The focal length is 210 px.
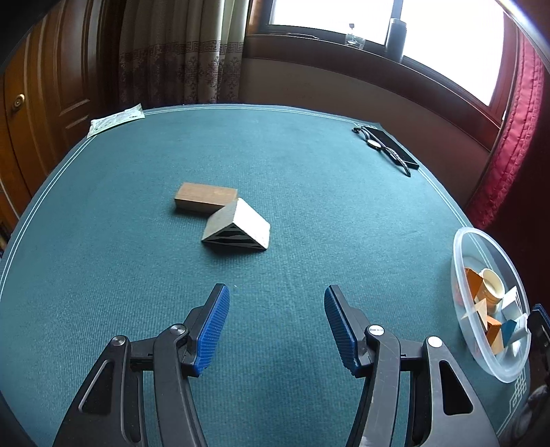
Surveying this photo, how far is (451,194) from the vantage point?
605 millimetres

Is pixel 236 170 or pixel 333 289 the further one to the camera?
pixel 236 170

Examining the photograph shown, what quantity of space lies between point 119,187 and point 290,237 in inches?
8.42

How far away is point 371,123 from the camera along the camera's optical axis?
0.506 meters

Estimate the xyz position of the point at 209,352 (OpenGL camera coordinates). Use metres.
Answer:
(-0.028, -0.052, -0.078)

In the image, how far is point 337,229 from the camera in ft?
0.681

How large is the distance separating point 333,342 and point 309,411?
53 millimetres

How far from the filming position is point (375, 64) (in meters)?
0.474

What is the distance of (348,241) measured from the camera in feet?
0.655

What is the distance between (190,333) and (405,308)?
174 mm

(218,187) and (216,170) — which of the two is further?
(216,170)

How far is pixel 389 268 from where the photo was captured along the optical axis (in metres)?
0.184

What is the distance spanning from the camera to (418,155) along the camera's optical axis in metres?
0.605

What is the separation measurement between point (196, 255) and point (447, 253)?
0.984 feet

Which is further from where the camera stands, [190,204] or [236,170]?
[236,170]

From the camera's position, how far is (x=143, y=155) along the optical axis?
0.832 feet

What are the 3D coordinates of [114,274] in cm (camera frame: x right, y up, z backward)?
(-13.5, -3.5, -13.7)
